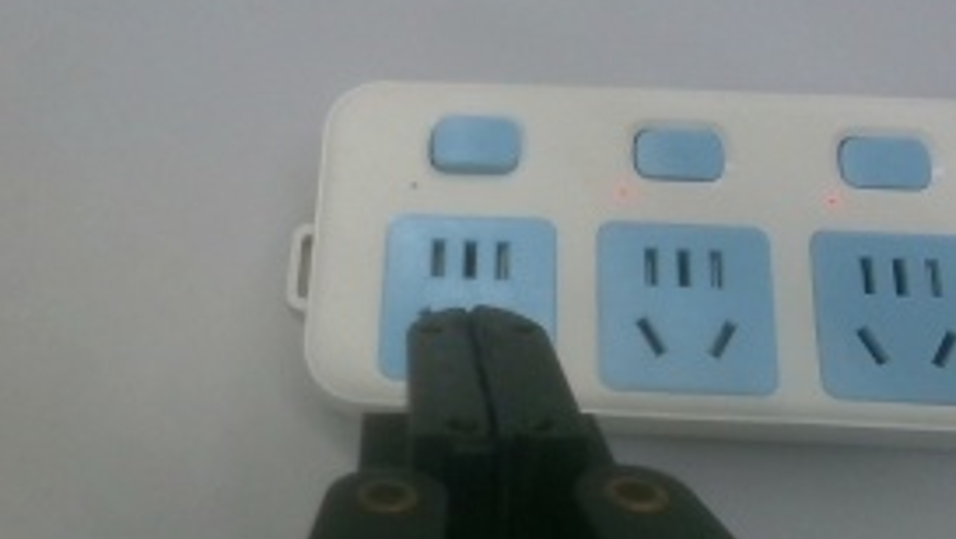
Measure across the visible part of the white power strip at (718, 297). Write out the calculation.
True size ≈ 7.1 cm
Edges: (714, 431), (726, 95)
Apparent size = √((726 − 714)² + (431 − 95)²) = 336 px
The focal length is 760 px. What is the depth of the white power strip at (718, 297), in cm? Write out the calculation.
Depth = focal length × true size ÷ apparent size = 760 × 7.1 ÷ 336 = 16.1 cm
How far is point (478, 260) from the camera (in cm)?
15.2
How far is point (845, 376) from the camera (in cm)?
14.3
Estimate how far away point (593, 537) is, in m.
0.07
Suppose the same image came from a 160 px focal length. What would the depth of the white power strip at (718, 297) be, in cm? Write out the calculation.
Depth = focal length × true size ÷ apparent size = 160 × 7.1 ÷ 336 = 3.4 cm
